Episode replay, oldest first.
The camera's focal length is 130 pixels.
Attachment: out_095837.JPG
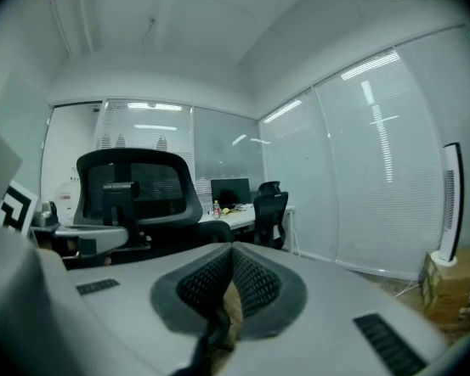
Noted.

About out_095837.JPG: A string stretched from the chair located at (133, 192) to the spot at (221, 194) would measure 5.0 ft.
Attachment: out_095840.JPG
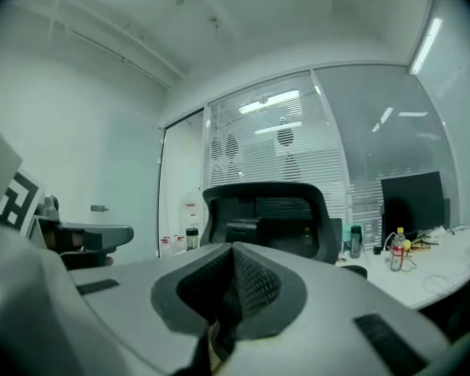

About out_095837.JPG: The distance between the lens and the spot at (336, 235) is 4.3 ft.
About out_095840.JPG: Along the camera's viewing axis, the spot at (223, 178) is 4.3 ft out.
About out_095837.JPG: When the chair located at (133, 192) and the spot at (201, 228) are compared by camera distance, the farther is the spot at (201, 228).
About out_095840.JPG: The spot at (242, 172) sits 4.0 ft from the camera.
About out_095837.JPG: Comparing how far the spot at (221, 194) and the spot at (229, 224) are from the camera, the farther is the spot at (221, 194).
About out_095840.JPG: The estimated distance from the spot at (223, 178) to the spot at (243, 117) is 2.3 ft.
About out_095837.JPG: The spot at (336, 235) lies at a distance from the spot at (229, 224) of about 4.3 ft.
